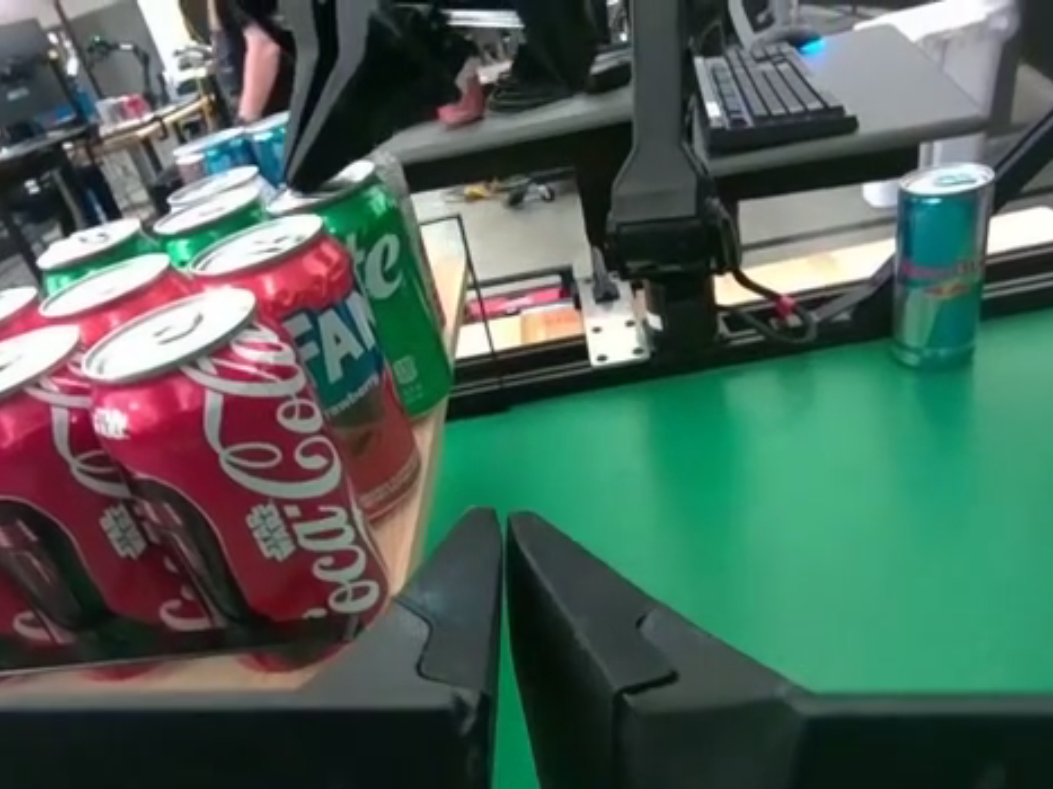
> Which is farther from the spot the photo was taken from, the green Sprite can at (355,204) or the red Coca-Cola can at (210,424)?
The green Sprite can
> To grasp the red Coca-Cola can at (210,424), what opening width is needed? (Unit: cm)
5.8 cm
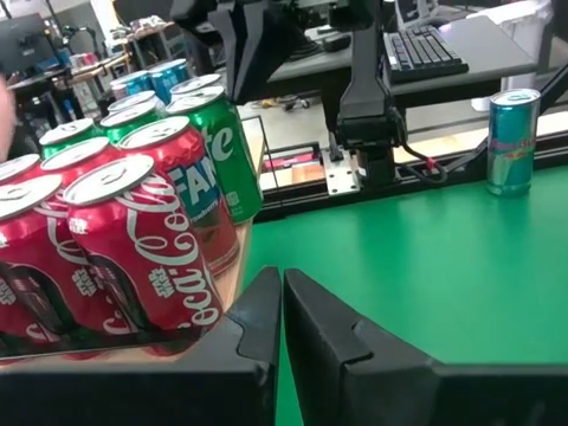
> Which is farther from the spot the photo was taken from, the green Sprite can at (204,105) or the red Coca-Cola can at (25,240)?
The green Sprite can
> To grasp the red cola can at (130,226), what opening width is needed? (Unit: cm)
5.9 cm
